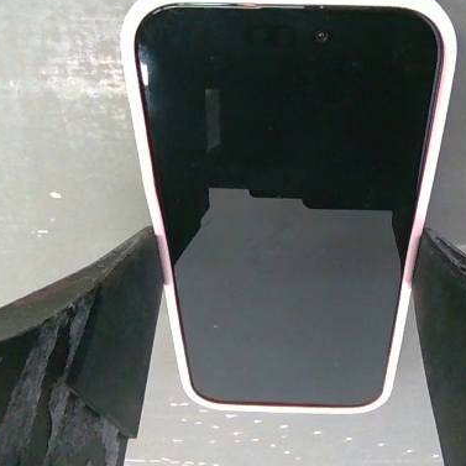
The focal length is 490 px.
width across the dark phone - 7.0 cm.
